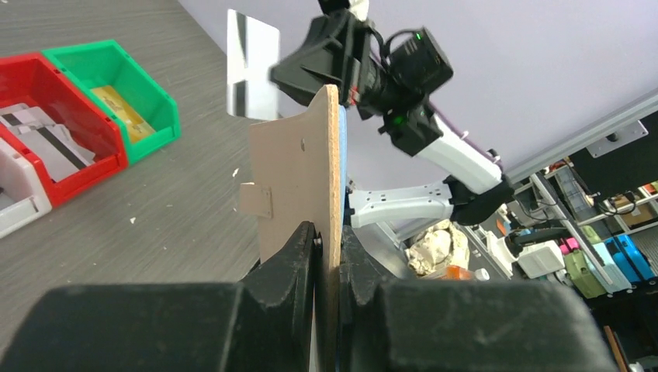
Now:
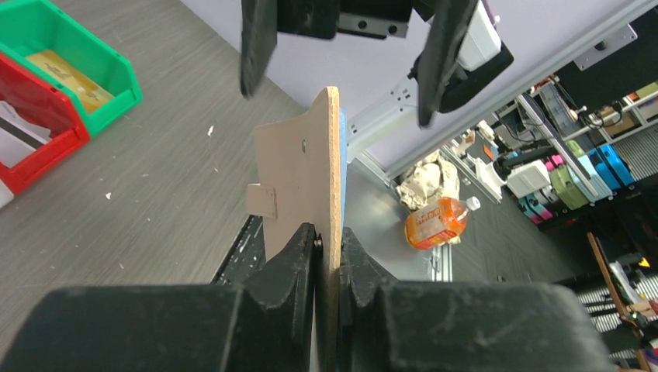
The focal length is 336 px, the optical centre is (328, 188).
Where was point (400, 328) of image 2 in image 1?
on the gripper
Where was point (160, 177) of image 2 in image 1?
[182, 209]
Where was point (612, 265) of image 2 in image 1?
[632, 366]
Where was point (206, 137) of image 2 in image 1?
[231, 178]
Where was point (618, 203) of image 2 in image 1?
[637, 298]
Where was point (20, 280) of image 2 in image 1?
[37, 289]
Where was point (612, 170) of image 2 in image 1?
[631, 261]
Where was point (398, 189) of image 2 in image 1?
[407, 252]
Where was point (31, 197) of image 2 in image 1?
[65, 212]
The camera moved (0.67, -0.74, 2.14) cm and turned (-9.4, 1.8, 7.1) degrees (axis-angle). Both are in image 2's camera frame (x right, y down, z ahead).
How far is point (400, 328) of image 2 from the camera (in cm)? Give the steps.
Match in image 1: it moves with the camera, so can't triangulate
Depth ≈ 3.4 cm
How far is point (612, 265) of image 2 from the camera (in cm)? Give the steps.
Match in image 1: (632, 366)
Lens distortion: small
Without the rotation = (632, 366) rotated by (9.4, -1.8, -7.1) degrees = (611, 263)
Shift in y = 263 − 265 = -2 px, too small to triangulate
Depth ≈ 240.2 cm
